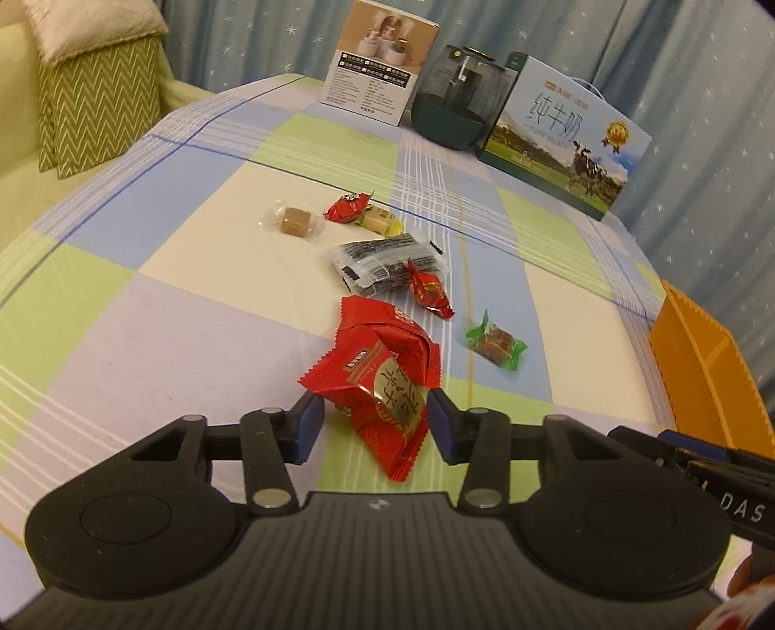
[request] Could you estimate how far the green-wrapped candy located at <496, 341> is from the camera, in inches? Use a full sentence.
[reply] From where the picture was taken, the green-wrapped candy located at <496, 341> is about 9.3 inches away.
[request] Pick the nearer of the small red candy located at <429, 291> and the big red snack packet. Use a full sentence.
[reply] Looking at the small red candy located at <429, 291> and the big red snack packet, what sits nearer the lens is the big red snack packet.
